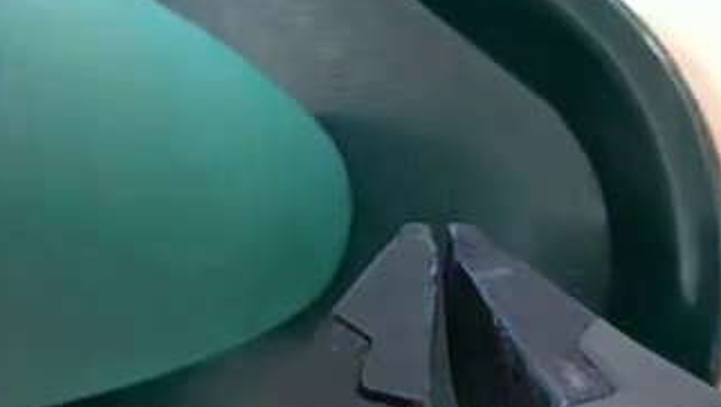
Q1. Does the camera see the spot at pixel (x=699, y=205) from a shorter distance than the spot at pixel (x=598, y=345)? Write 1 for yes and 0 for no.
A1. 0

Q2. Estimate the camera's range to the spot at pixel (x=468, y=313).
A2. 3.5 in

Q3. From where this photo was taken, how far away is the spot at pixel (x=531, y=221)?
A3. 5.8 in

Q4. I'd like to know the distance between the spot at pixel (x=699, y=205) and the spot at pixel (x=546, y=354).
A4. 3.0 in

